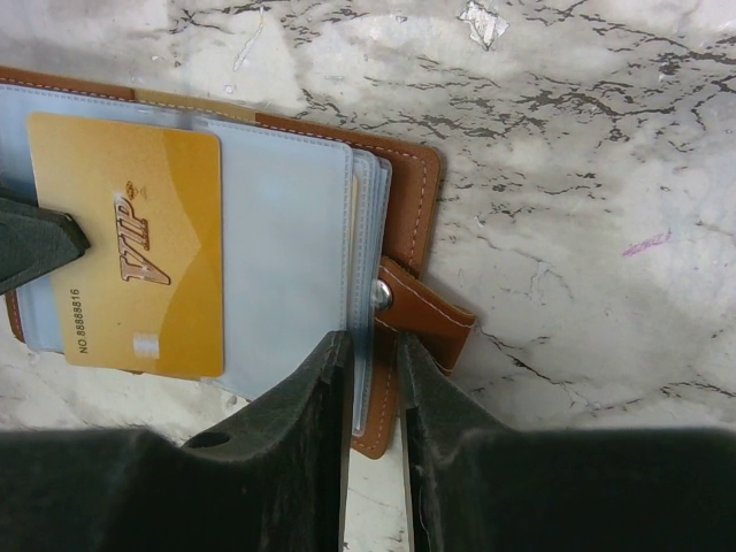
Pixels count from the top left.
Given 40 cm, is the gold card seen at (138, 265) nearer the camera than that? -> Yes
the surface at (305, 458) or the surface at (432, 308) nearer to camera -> The surface at (305, 458)
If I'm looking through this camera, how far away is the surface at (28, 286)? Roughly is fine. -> ~17 cm
